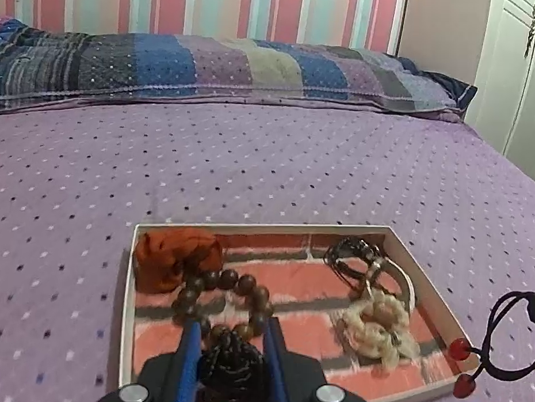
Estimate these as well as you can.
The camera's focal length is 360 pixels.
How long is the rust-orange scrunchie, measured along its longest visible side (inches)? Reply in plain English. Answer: 4 inches.
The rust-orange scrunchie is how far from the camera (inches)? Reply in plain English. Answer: Roughly 13 inches from the viewpoint.
